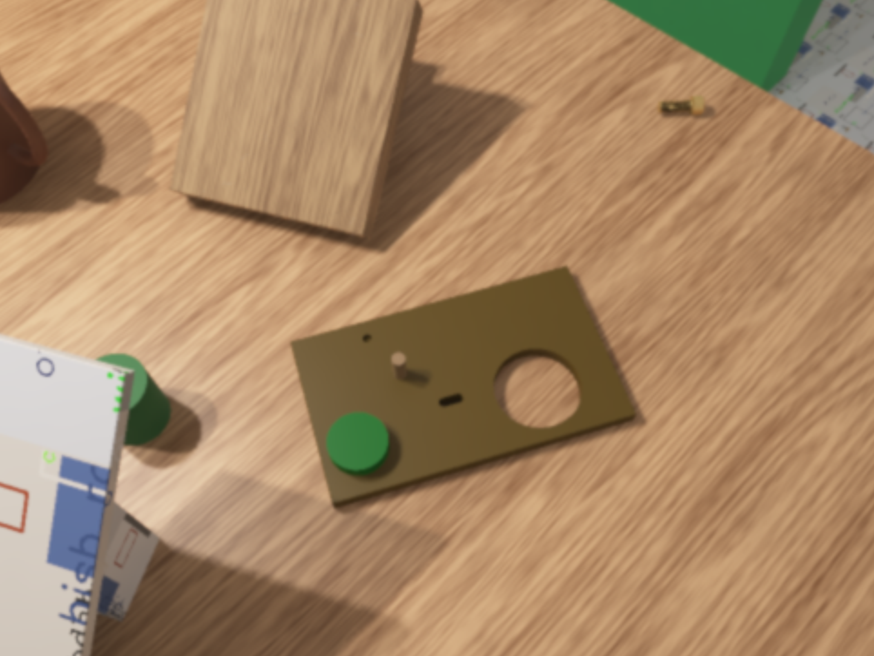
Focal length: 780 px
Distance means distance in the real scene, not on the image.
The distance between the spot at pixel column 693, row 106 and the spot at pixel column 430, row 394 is 0.28 metres.
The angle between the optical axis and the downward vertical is 30 deg.
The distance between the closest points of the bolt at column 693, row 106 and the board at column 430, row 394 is 0.15 metres.
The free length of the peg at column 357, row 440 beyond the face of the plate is 0.01 metres.
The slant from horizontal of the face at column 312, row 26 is 32 deg.
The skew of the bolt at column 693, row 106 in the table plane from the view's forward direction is 90 deg.
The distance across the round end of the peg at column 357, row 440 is 0.03 metres.
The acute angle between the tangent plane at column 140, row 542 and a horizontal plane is 90 deg.
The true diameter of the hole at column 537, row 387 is 0.05 metres.
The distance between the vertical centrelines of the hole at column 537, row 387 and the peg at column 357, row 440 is 0.11 metres.
